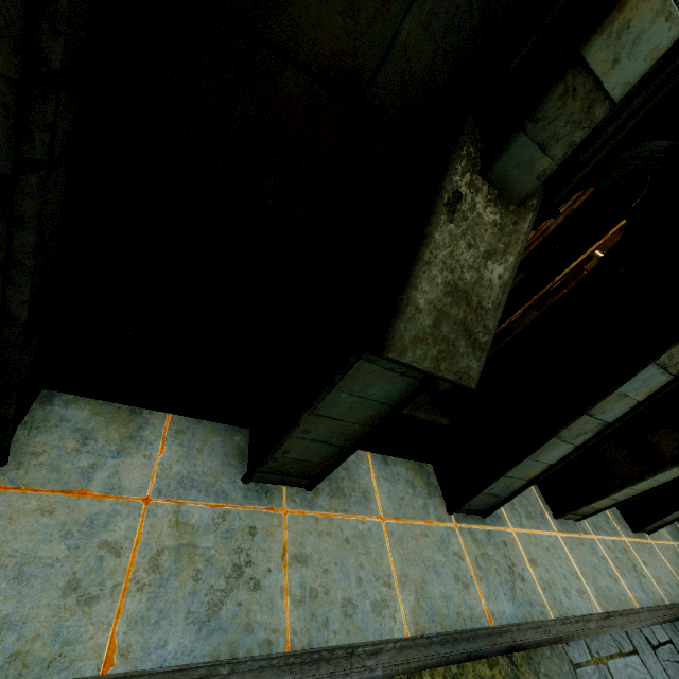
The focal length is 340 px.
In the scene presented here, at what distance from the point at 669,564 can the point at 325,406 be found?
327 inches

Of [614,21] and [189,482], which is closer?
[614,21]

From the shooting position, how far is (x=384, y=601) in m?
2.97

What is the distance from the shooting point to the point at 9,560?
1948mm

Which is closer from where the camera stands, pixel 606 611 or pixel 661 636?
pixel 606 611

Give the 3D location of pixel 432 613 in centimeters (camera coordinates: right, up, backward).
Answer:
(86, -253, -313)

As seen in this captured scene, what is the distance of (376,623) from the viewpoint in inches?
110

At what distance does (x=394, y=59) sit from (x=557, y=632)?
594 cm

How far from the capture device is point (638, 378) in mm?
3109

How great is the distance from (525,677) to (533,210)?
461 cm

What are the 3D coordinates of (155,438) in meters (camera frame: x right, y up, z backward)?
(-1.54, -0.83, -2.85)

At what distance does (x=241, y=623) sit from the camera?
2.33m

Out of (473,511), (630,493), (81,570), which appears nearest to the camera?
(81,570)

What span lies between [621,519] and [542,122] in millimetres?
7949

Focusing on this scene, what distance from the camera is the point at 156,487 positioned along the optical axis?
2.61m

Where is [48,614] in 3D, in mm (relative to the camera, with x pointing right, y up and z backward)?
(-1623, -1535, -1893)

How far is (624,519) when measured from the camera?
21.7 feet

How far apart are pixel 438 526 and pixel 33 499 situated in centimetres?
371

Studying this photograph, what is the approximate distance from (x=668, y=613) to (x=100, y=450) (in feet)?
28.6

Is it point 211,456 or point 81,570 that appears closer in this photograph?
point 81,570

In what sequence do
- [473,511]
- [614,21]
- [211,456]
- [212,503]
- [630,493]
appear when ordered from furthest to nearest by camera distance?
[630,493] > [473,511] > [211,456] > [212,503] > [614,21]

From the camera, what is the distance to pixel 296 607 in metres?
2.57

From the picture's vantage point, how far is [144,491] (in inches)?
100
